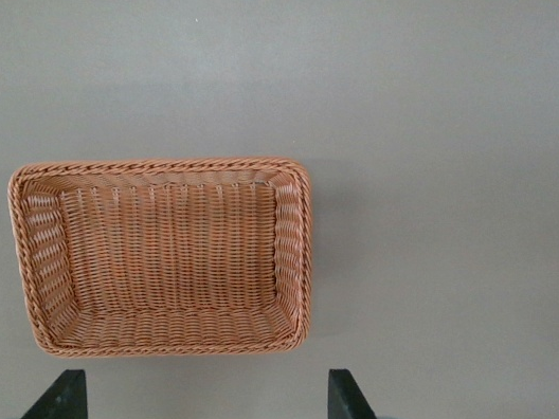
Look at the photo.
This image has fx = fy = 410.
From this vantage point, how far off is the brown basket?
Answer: About 53.9 centimeters from the camera.
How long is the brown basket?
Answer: I'd guess 34.0 centimeters.
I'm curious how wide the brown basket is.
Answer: Around 23.8 centimeters, I'd say.
